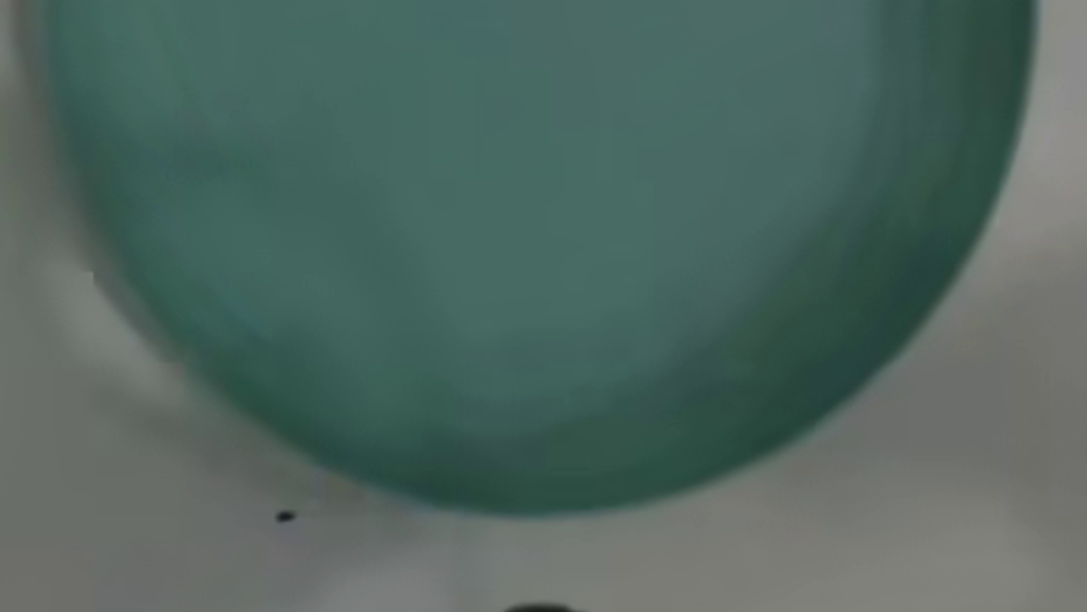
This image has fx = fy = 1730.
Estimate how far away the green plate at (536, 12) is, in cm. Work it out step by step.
Physical size ≈ 20.8 cm
Edges: (43, 75), (1026, 75)
Size in pixels = 1026 − 43 = 983 px
Distance from the camera = focal length × physical size ÷ size in pixels = 1730 × 20.8 ÷ 983 = 36.6 cm
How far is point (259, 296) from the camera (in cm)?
34.7
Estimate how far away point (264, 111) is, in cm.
34.5
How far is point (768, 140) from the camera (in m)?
0.366
